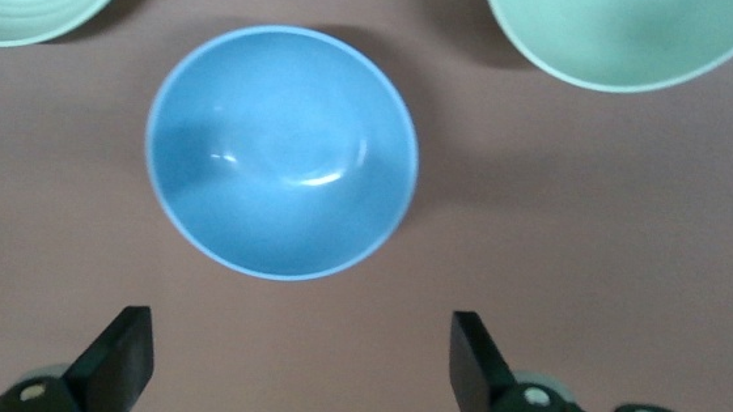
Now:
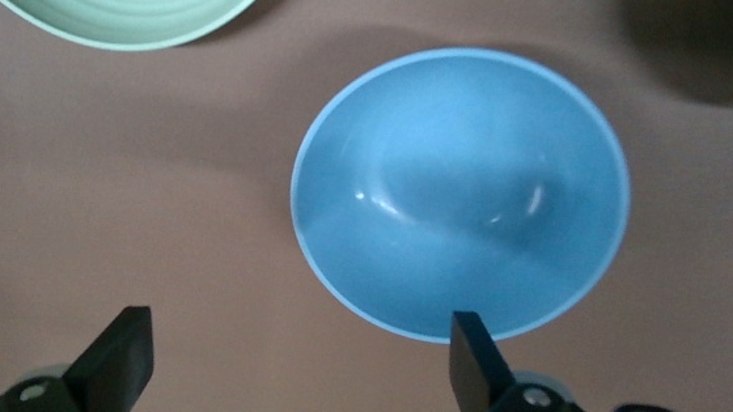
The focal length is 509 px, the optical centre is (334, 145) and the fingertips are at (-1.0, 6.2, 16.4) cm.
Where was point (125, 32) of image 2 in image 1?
[5, 31]
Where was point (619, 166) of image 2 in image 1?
[407, 126]
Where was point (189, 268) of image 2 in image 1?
[88, 248]
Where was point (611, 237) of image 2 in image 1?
[407, 182]
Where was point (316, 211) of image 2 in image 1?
[178, 179]
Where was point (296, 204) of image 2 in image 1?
[153, 170]
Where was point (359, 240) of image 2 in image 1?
[220, 202]
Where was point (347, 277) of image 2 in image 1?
[216, 237]
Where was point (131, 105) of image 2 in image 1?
[20, 98]
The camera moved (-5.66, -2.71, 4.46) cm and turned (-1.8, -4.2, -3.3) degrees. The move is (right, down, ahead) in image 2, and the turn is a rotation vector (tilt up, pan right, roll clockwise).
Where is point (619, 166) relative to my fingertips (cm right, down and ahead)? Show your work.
Same point in image 1: (407, 126)
Lens distortion: small
Corrected for the turn = (407, 126) rotated by (1.8, 4.2, 3.3) degrees = (447, 115)
Shift in x = 447 - 619 = -172 px
Pixels from centre = 447 - 334 = 113 px
Depth = (focal length · move right - pixels from centre · move ahead) / shift = (509 · (-5.66) - 113 · 4.46) / (-172) = (-2880.94 - 503.98) / (-172) = -3384.92 / (-172) = 19.7 cm
Right of the camera ≈ 11.2 cm
Down from the camera ≈ 0.8 cm
From the fingertips = (right, down, depth) - fingertips = (11.2, 0.8, 19.7) - (-1.0, 6.2, 16.4) = (12.2, -5.4, 3.3) cm
Would closing now pinch that exact spot? no
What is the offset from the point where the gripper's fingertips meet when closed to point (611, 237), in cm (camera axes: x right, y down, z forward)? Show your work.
Same point in image 1: (407, 182)
Lens distortion: small
Corrected for the turn = (407, 182) rotated by (1.8, 4.2, 3.3) degrees = (444, 172)
Shift in x = 444 - 611 = -167 px
Pixels from centre = 444 - 334 = 110 px
Depth = (focal length · move right - pixels from centre · move ahead) / shift = (509 · (-5.66) - 110 · 4.46) / (-167) = (-2880.94 - 490.6) / (-167) = -3371.54 / (-167) = 20.2 cm
Right of the camera = (x - centre x) · depth / focal length = (611 - 334) · 20.2 / 509 = 11.0 cm
Down from the camera = (y - centre y) · depth / focal length = (237 - 145) · 20.2 / 509 = 3.7 cm
From the fingertips = (right, down, depth) - fingertips = (11.0, 3.7, 20.2) - (-1.0, 6.2, 16.4) = (12.0, -2.5, 3.8) cm
Would closing now pinch that exact spot? no
